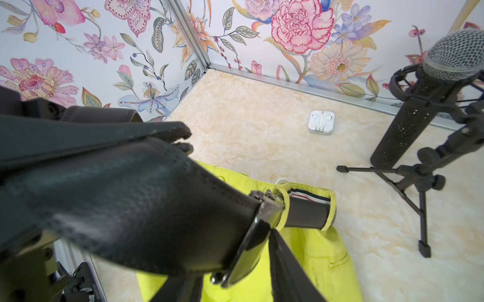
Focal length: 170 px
From the tips of the fingers, how far forward along the approach axis is the small tripod located at column 421, row 180 (cm)? Answer in a sentence. Along the tool axis, the small tripod located at column 421, row 180 sits beyond the tool tip by 13.9 centimeters.
Is the white earphone case located at column 321, row 122 beyond where the jaws end up after a 20 centimeters advance along their pointing direction? Return a boolean. true
left/right distance from the fingertips to the white earphone case located at column 321, row 122
(in cm) Answer in a sentence. The lateral move that lines the hand up with the white earphone case located at column 321, row 122 is 20.8 centimeters right.
Operator check: the small tripod located at column 421, row 180 left or right of TCP? Answer in a sentence. With the gripper as reference, the small tripod located at column 421, row 180 sits to the right.
